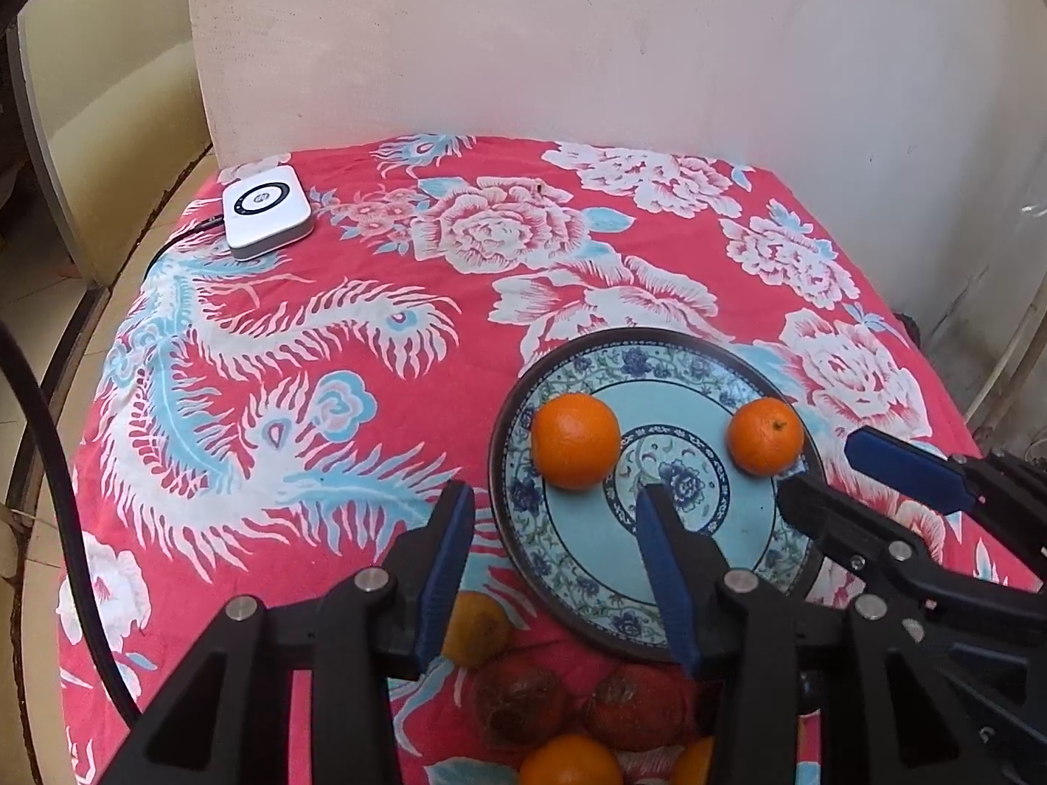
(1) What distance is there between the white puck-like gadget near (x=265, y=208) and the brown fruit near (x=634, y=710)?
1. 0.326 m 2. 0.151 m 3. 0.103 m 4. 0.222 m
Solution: 1.
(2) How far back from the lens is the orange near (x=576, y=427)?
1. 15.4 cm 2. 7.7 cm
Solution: 1.
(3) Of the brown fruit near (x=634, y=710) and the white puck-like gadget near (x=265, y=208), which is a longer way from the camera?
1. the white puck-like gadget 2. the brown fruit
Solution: 1.
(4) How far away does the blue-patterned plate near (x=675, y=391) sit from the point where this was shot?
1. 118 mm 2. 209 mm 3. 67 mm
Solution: 2.
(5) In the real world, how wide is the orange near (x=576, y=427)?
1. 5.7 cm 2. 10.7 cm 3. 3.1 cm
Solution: 3.
